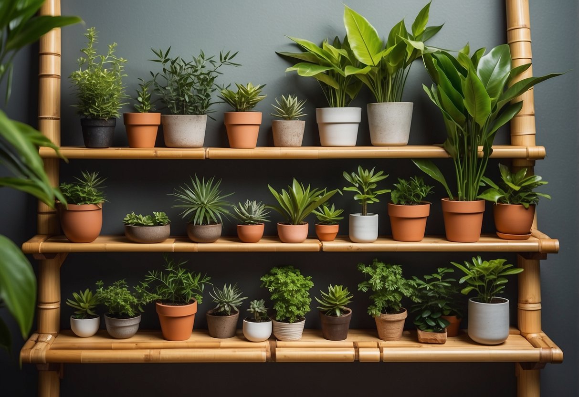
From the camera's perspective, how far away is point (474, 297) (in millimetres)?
2279

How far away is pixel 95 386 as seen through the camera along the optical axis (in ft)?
7.57

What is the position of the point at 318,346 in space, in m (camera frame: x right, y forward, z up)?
(0.12, 2.12, -0.60)

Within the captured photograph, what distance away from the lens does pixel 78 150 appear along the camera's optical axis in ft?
6.64

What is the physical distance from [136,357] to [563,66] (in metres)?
2.17

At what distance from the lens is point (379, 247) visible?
2109 mm

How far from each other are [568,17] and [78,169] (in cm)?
223

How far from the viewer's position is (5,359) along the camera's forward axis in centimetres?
230

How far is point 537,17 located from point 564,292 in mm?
1221

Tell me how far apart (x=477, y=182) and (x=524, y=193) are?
195mm

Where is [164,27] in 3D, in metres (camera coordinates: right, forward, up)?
(-0.54, 2.25, 0.74)

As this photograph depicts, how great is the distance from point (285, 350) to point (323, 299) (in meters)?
0.27

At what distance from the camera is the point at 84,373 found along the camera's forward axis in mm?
2299

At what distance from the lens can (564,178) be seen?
7.59 feet

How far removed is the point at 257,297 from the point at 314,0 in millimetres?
1324

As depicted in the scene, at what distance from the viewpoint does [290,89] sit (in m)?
2.29

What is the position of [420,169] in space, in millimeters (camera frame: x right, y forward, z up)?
(559, 2225, 123)

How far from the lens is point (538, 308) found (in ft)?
7.22
